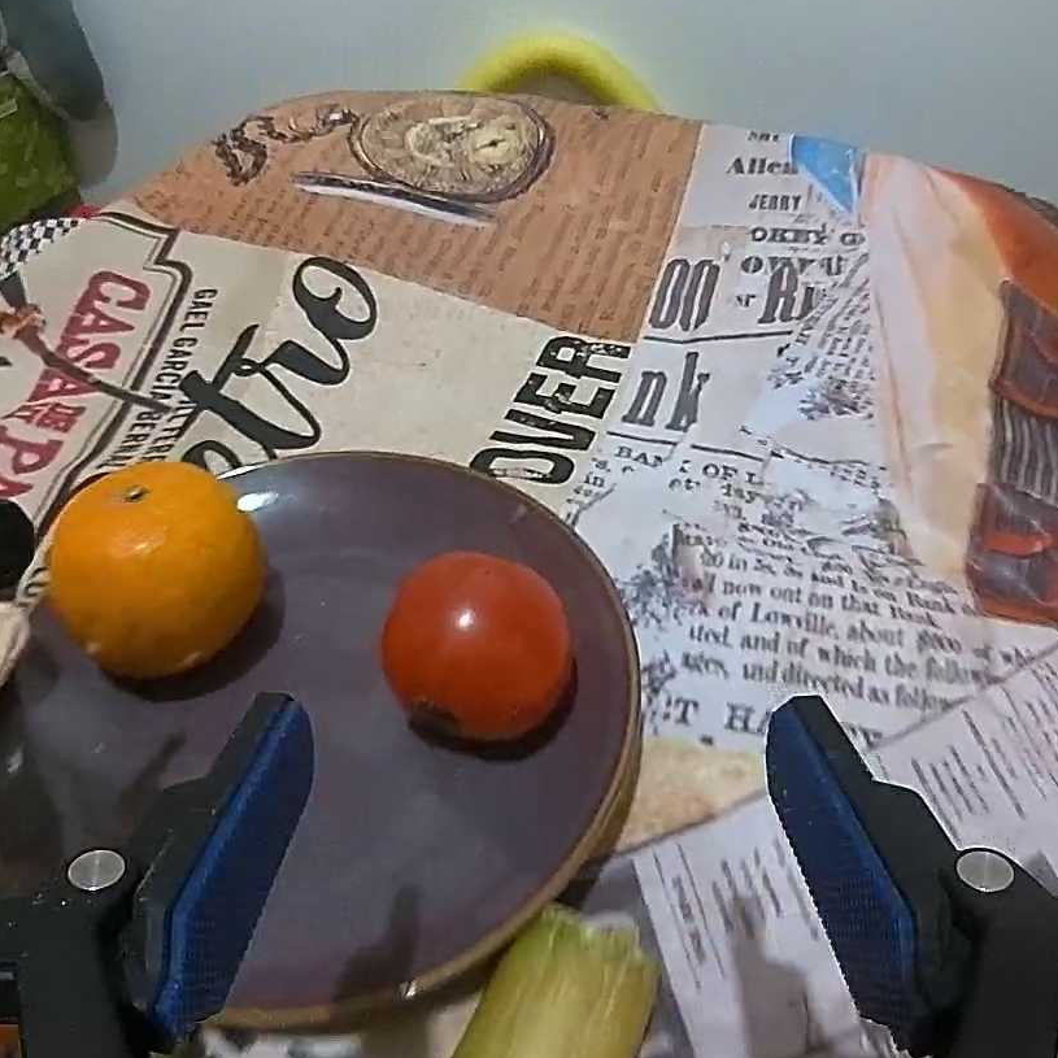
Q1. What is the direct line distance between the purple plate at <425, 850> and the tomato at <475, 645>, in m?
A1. My estimate is 0.054m.

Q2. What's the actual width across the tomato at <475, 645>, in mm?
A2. Looks like 48mm.

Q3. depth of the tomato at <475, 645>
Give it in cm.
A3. Close to 18.8cm.

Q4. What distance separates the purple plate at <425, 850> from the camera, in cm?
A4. The camera is 18.6cm from the purple plate at <425, 850>.

